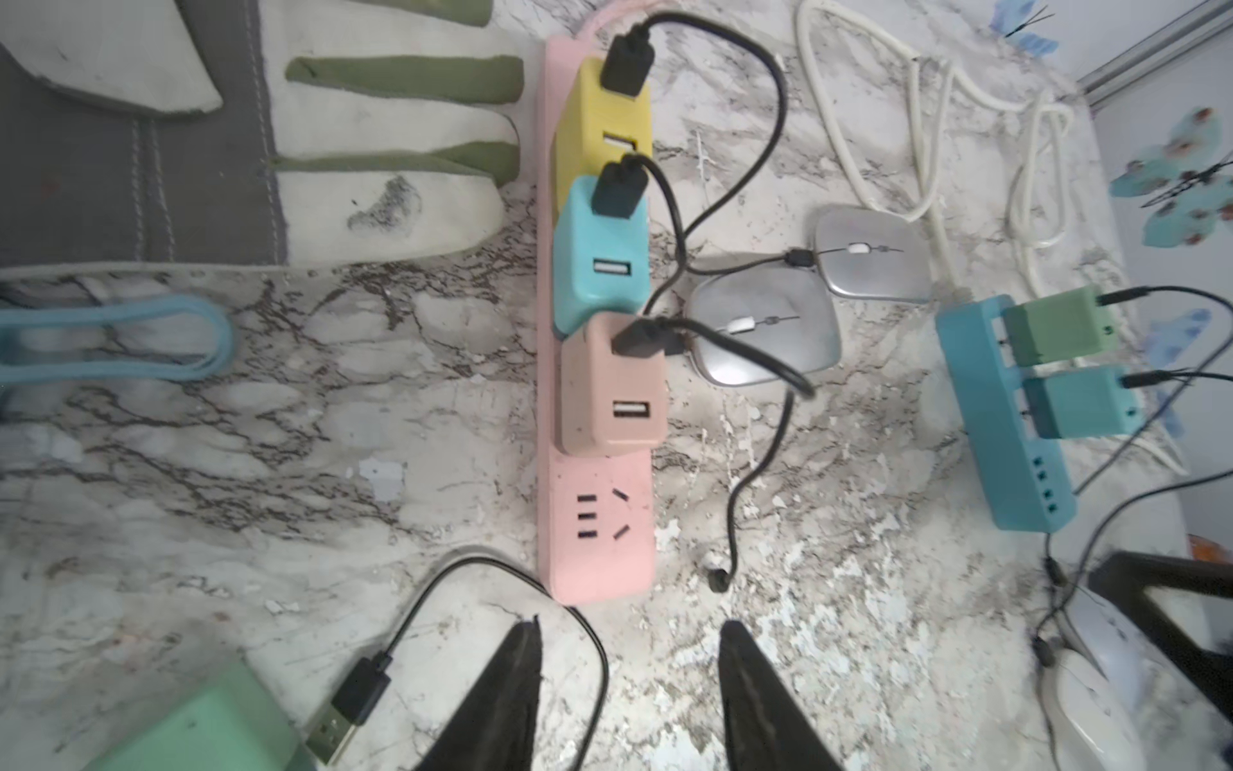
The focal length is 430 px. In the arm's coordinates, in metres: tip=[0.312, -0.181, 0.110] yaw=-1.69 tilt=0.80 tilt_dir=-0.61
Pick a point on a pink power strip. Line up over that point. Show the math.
Pink power strip: at (595, 528)
Going straight down, the gripper lands at: (524, 572)
Error right in the picture ≈ 0.022 m
Error up in the picture ≈ 0.017 m
Picture right, in the arm's axes = (cos(yaw), sin(yaw)) = (cos(-1.69), sin(-1.69)) = (-0.119, -0.993)
Picture up, in the arm's axes = (-sin(yaw), cos(yaw)) = (0.993, -0.119)
Move = error right × picture right + error up × picture up = 0.022 × (-0.119, -0.993) + 0.017 × (0.993, -0.119) = (0.014, -0.024) m
New position = tip + move = (0.312, -0.181) + (0.014, -0.024) = (0.326, -0.205) m
Distance to move = √(0.014² + (-0.024)²) = 0.028 m
Already lined up (within 0.02 m)? 0.028 ≥ 0.02, so no
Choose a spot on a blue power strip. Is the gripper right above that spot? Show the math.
Blue power strip: at (1000, 412)
Going straight down, the gripper lands at: (524, 572)
Error right in the picture ≈ 0.328 m
Error up in the picture ≈ 0.081 m
Picture right, in the arm's axes = (cos(yaw), sin(yaw)) = (cos(-1.69), sin(-1.69)) = (-0.119, -0.993)
Picture up, in the arm's axes = (-sin(yaw), cos(yaw)) = (0.993, -0.119)
Move = error right × picture right + error up × picture up = 0.328 × (-0.119, -0.993) + 0.081 × (0.993, -0.119) = (0.041, -0.335) m
New position = tip + move = (0.312, -0.181) + (0.041, -0.335) = (0.353, -0.516) m
Distance to move = √(0.041² + (-0.335)²) = 0.337 m
Lined up (within 0.02 m)? 0.337 ≥ 0.02, so no
